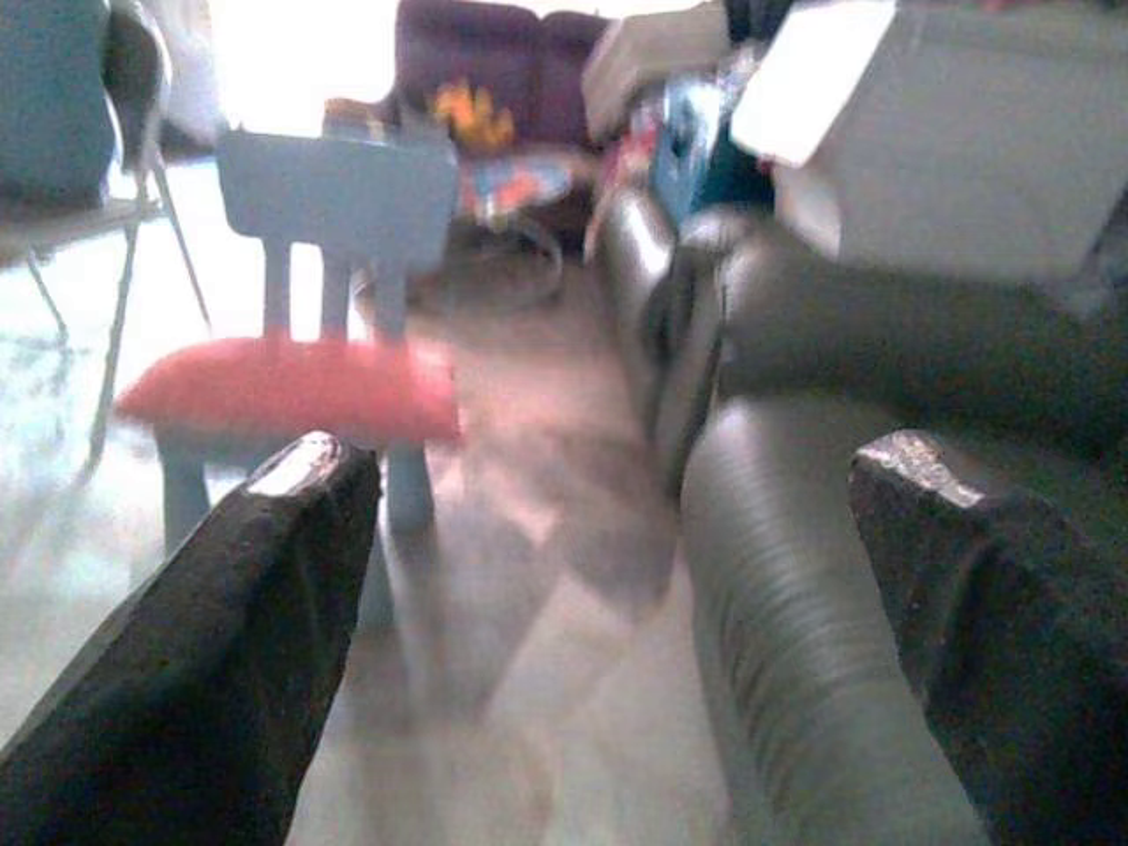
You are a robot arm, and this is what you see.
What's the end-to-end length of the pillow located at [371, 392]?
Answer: 40.3 centimeters.
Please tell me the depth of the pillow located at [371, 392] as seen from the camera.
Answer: 94.4 centimeters.
